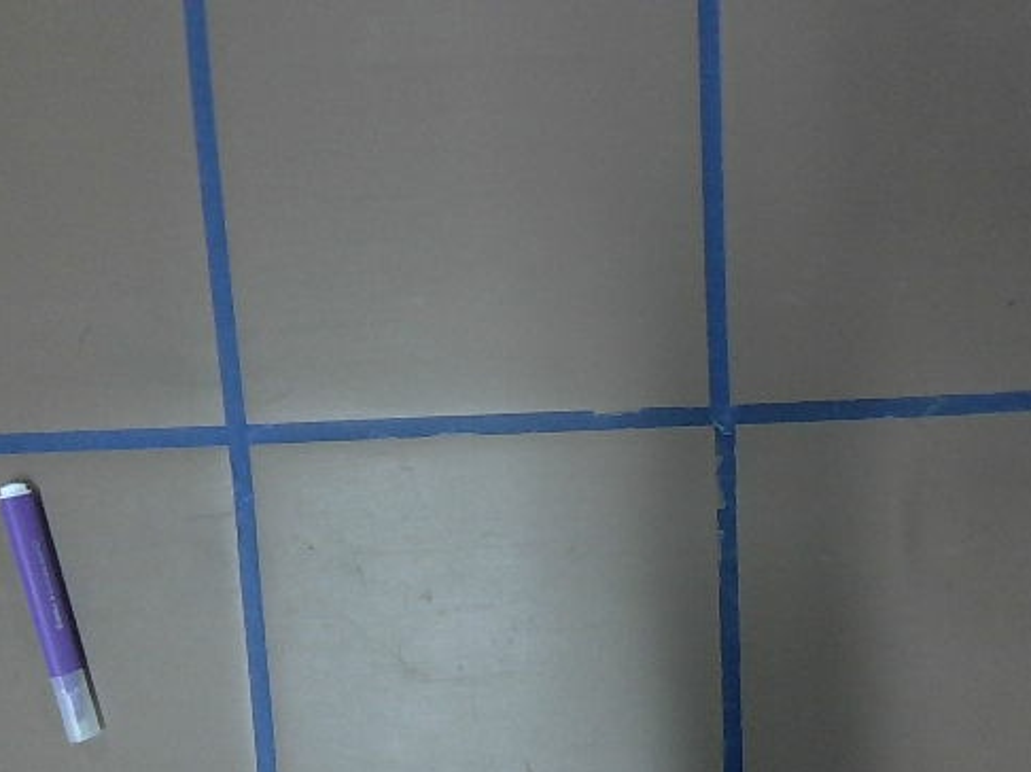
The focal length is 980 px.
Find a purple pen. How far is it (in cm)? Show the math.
Pixel: (22, 507)
Edges: (14, 484), (88, 739)
Apparent span = √((88 - 14)² + (739 - 484)²) = 266 px
Real span ≈ 13.4 cm
Depth = focal length × real span / apparent span = 980 × 13.4 / 266 = 49.4 cm
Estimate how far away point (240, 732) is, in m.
0.507
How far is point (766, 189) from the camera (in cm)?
47.1
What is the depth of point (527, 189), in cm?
47.1
